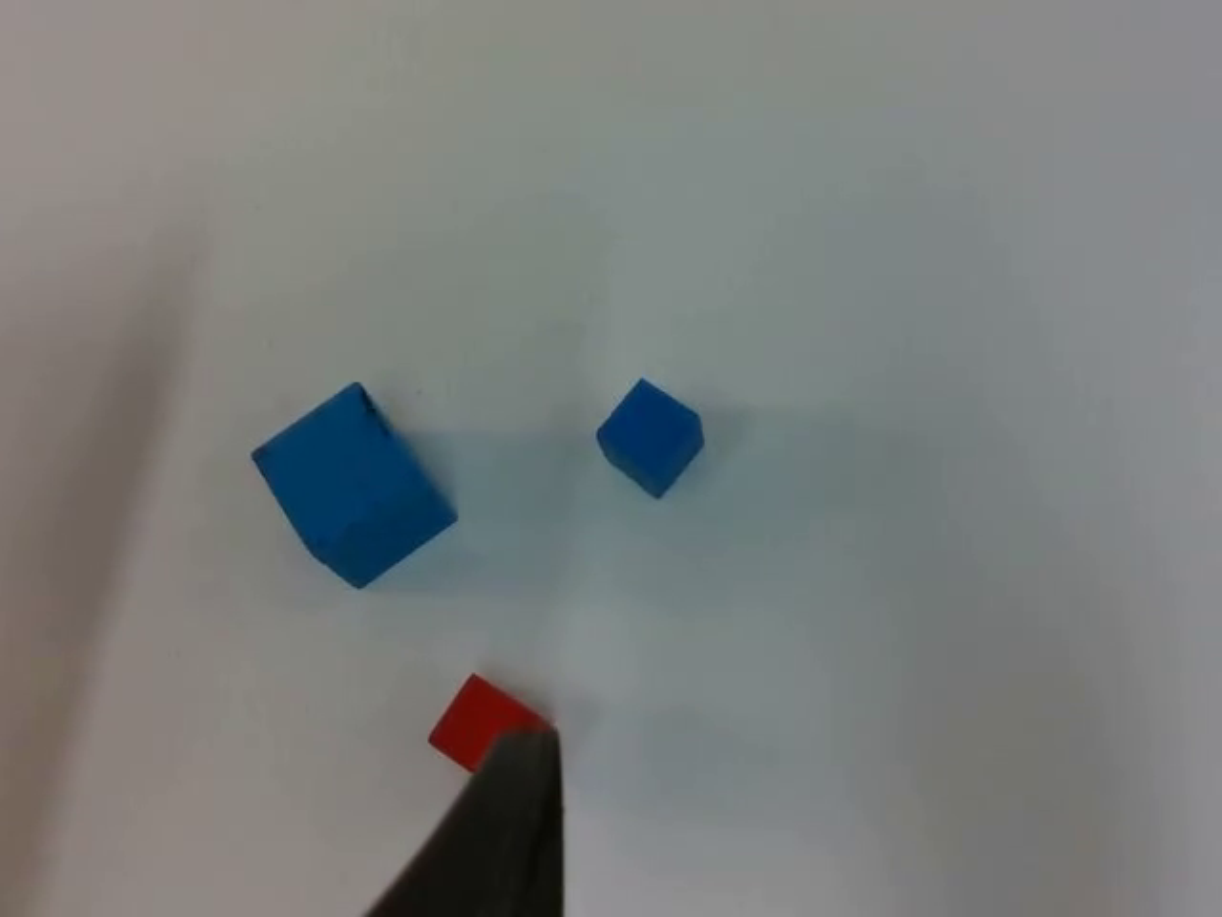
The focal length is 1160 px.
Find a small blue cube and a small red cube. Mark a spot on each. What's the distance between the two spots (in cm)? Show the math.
Small blue cube: pixel (650, 436), depth ≈ 43.3 cm
Small red cube: pixel (482, 719), depth ≈ 40.5 cm
Gap in the image plane ≈ 11.6 cm
Depth gap = 43.3 - 40.5 = 2.8 cm
Total distance = √(gap in the image plane² + depth gap²) = √(11.6² + 2.8²) = 11.9 cm
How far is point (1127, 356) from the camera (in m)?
0.44
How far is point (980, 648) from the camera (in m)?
0.41
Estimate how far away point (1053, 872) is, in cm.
38.1
